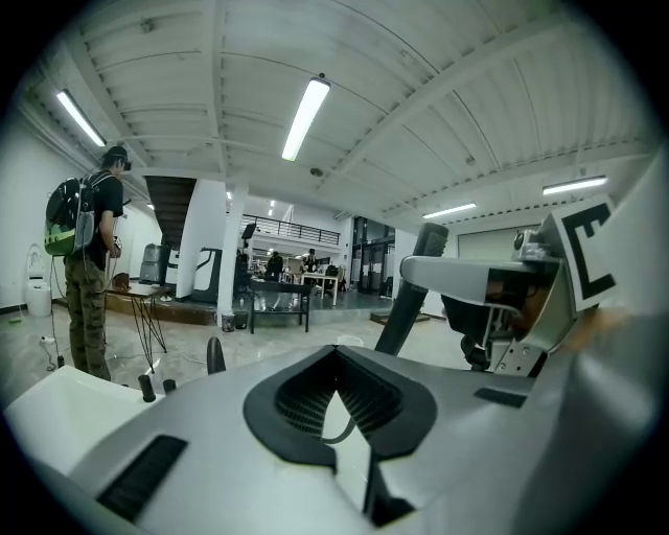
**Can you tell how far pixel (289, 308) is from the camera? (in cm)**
283.2 cm

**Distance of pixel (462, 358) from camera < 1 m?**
Nope

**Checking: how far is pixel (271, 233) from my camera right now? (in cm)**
563.4 cm

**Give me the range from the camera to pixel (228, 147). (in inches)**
74.3 in

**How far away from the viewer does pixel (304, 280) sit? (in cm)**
407.3 cm

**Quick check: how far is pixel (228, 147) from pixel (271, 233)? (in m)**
3.859 m

